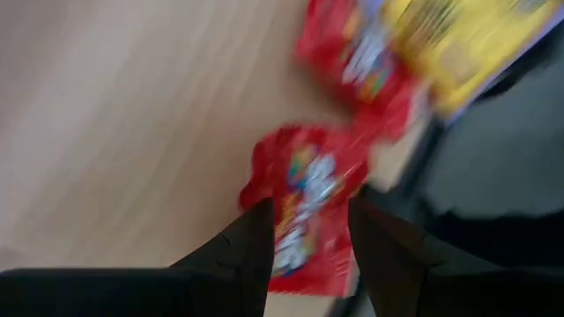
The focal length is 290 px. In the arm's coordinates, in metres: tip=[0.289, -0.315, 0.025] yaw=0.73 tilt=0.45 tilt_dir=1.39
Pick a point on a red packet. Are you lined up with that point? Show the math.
Red packet: at (303, 198)
Spot straight below the gripper: (299, 205)
Gap right in the picture ≈ 0.001 m
Gap up in the picture ≈ 0.003 m
Picture right, in the arm's axes = (cos(yaw), sin(yaw)) = (cos(0.73), sin(0.73)) = (0.745, 0.667)
Picture up, in the arm's axes = (-sin(yaw), cos(yaw)) = (-0.667, 0.745)
Move = gap right × picture right + gap up × picture up = 0.001 × (0.745, 0.667) + 0.003 × (-0.667, 0.745) = (-0.001, 0.003) m
Target = tip + move = (0.289, -0.315) + (-0.001, 0.003) = (0.288, -0.312) m
Length of the move = √((-0.001)² + 0.003²) = 0.003 m
Lined up (within 0.02 m)? 0.003 < 0.02, so yes
